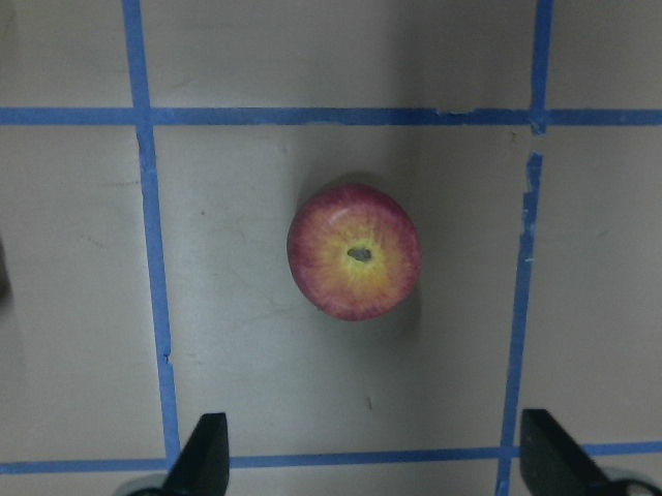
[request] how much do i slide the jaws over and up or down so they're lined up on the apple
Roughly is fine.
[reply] left by 0.00 m, up by 0.05 m
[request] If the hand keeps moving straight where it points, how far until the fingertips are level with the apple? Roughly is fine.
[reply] ~0.09 m
